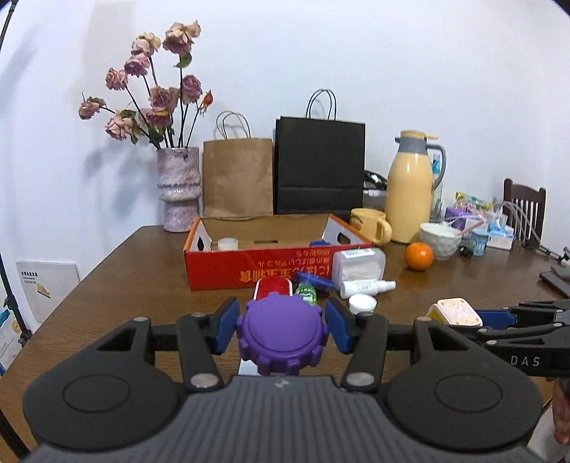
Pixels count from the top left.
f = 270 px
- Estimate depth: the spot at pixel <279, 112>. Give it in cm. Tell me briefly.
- The depth of the spot at pixel <279, 112> is 75.6 centimetres.
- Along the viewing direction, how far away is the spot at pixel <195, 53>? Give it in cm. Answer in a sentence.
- The spot at pixel <195, 53> has a depth from the camera of 65.6 centimetres.
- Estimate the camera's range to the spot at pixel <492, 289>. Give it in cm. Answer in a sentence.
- The estimated depth of the spot at pixel <492, 289> from the camera is 41.9 centimetres.
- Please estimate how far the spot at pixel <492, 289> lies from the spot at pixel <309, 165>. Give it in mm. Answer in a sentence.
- Measured in 3D, the distance from the spot at pixel <492, 289> to the spot at pixel <309, 165> is 558 millimetres.
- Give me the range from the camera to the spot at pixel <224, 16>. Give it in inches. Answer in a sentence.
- Seen from the camera, the spot at pixel <224, 16> lies at a depth of 24.5 inches.
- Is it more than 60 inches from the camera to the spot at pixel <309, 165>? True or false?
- False
